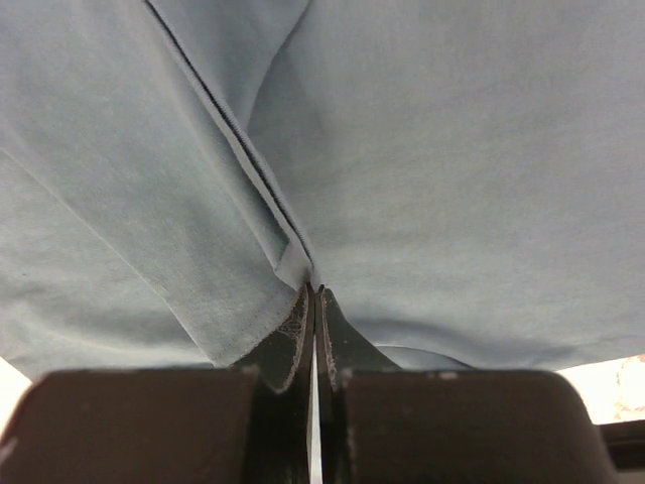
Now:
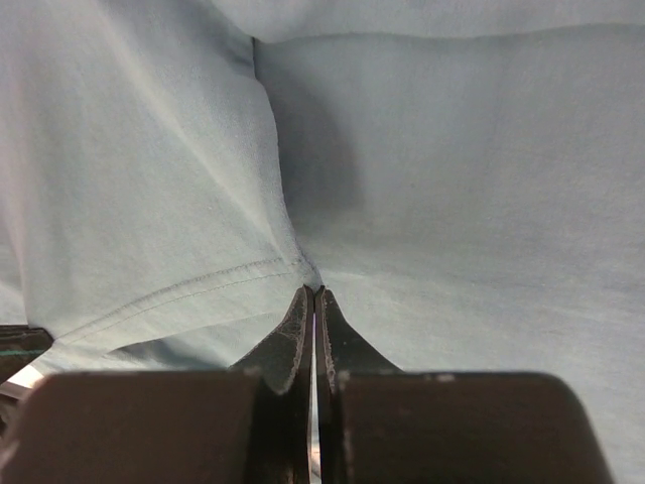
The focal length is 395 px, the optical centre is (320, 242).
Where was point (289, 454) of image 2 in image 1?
on the gripper
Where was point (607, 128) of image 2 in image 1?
out of view
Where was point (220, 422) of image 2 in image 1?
on the gripper
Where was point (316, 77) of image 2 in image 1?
out of view
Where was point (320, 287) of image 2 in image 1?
on the gripper
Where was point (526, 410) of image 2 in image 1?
on the gripper
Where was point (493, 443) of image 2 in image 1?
on the gripper
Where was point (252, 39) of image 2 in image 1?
out of view
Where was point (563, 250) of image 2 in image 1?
out of view
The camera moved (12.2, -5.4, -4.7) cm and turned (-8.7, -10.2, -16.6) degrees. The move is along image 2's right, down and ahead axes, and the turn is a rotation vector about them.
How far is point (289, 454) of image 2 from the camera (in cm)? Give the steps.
Match in image 1: it moves with the camera, so can't triangulate
Depth: about 5.8 cm
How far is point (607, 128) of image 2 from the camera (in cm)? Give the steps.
Match in image 1: out of view, so can't triangulate
Depth: about 12.5 cm
